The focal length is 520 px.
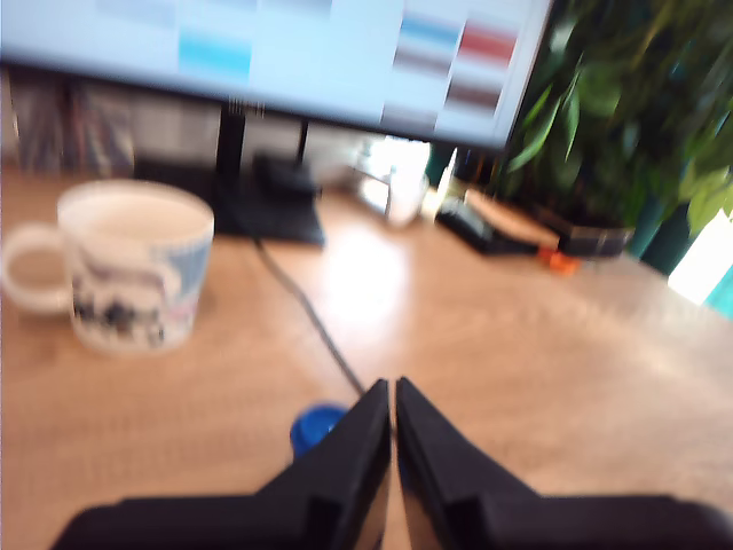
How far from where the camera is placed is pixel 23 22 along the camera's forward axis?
44.3 cm

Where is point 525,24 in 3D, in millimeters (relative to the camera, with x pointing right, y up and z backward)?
(174, 281, -588)

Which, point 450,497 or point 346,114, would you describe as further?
point 346,114

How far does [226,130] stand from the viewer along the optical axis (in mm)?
595

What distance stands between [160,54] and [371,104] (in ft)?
0.713

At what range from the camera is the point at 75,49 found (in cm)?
46.6

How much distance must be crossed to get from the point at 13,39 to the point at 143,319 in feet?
1.018

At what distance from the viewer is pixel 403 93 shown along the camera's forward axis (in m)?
0.583

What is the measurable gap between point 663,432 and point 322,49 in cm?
47.3

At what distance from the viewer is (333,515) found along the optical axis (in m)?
0.071

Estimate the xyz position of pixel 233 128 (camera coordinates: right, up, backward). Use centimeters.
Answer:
(-15.8, 16.6, -59.7)

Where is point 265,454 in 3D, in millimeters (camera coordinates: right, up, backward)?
(-60, -103, -297)

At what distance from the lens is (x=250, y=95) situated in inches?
20.95

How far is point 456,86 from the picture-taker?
60.0cm

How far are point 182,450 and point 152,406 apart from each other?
0.125 ft

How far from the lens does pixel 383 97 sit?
0.578 m

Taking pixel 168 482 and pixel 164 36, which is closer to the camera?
pixel 168 482

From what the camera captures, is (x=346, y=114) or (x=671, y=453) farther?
(x=346, y=114)

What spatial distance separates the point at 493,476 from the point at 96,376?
297 mm

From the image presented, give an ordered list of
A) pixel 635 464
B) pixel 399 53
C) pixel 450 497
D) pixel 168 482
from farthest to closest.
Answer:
pixel 399 53, pixel 635 464, pixel 168 482, pixel 450 497

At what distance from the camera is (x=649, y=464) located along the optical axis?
38.8 centimetres

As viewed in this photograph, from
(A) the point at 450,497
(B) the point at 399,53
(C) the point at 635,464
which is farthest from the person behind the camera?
(B) the point at 399,53
